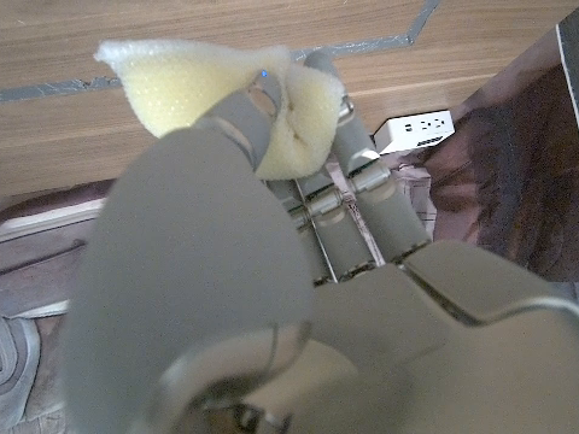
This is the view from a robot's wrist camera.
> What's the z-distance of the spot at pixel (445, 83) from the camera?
44.6cm
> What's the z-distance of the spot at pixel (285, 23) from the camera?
27.2cm
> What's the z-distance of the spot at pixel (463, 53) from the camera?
37.5cm
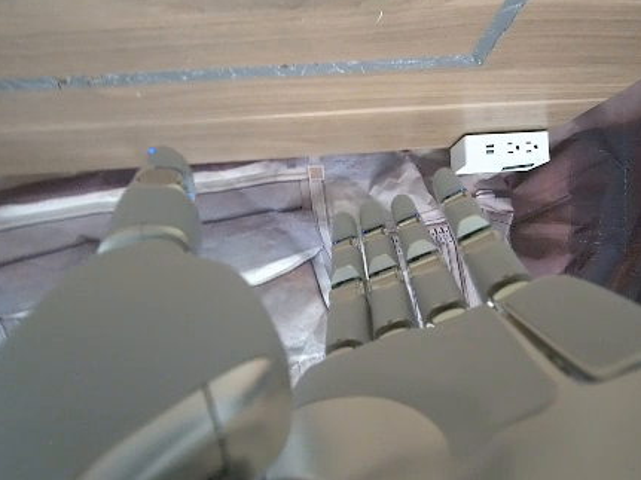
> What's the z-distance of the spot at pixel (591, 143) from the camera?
52.0cm
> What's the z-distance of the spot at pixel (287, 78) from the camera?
32.9cm
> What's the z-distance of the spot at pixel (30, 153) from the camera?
51.5cm
